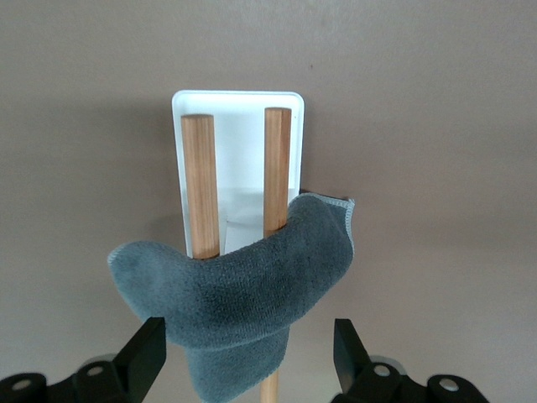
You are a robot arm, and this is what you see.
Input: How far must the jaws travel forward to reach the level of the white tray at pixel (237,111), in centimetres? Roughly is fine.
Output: 11 cm more.
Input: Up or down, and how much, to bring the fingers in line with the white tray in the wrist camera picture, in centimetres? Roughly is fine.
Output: 13 cm up in the wrist view.
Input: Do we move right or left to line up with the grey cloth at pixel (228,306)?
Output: Left for the grey cloth.
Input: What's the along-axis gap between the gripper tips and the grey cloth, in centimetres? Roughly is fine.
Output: Roughly 1 cm ahead of the tips.
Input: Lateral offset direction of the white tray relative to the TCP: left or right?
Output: For the white tray, it's left.
